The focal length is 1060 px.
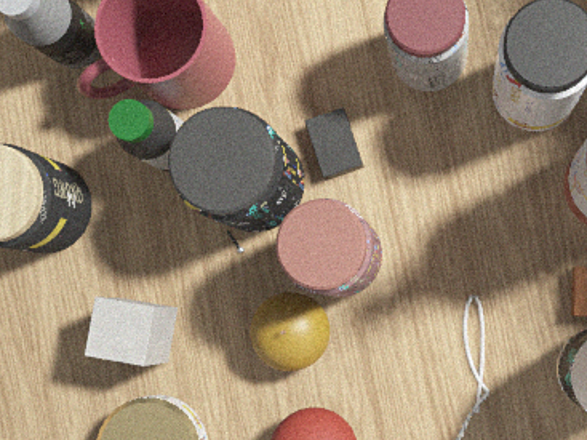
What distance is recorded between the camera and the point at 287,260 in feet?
2.436

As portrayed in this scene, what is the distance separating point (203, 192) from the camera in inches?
29.72

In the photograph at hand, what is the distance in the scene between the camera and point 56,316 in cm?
90.5

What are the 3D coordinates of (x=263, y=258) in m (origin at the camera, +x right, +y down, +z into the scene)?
(-0.025, 0.032, 0.883)

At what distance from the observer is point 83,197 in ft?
2.903

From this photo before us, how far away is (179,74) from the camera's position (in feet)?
2.629

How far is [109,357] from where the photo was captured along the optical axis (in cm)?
82.3

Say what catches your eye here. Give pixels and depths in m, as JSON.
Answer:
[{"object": "jar", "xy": [427, 32], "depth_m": 0.756}, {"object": "bottle", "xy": [144, 130], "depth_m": 0.782}]

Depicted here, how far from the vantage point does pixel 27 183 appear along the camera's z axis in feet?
2.613

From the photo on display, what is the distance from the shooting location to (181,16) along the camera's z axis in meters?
0.908
